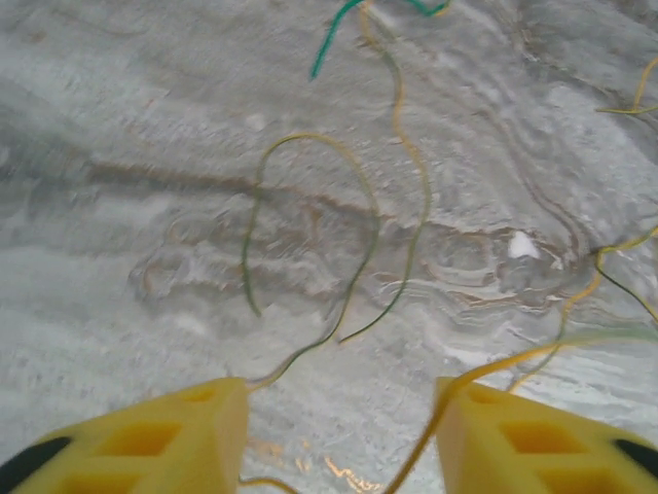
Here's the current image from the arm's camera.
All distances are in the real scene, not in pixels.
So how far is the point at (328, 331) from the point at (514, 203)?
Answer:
Around 14.6 centimetres
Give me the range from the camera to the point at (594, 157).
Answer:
Around 28.2 centimetres
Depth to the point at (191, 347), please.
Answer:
Around 19.6 centimetres
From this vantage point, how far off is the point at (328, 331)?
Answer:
Around 21.3 centimetres
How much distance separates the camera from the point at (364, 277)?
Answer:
Around 22.4 centimetres
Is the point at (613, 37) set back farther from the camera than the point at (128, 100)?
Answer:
Yes
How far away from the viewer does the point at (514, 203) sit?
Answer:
Around 25.8 centimetres
